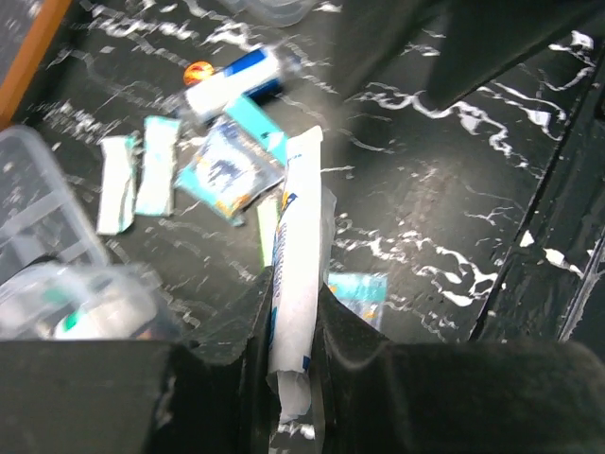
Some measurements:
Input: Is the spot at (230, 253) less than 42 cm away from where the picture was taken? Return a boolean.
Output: true
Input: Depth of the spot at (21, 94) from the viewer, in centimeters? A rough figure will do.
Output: 32
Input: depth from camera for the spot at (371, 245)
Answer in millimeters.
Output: 326
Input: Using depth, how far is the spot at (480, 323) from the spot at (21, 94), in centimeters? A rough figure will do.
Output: 45
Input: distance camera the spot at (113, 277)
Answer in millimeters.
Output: 288
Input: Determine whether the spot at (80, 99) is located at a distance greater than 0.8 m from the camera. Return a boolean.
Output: false
